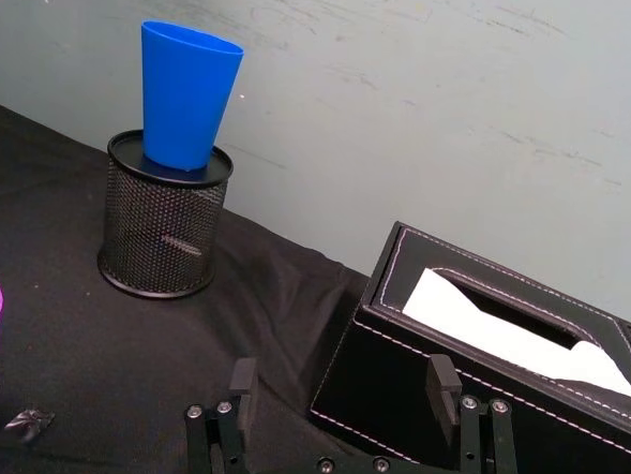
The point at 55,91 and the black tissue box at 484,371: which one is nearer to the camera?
The black tissue box at 484,371.

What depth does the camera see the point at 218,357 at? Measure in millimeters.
278 mm.

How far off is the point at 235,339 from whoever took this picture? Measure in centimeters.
29.5 cm.

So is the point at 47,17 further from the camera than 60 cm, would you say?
Yes.

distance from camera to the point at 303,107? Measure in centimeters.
68.6 cm.

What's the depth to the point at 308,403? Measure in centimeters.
26.8 cm.

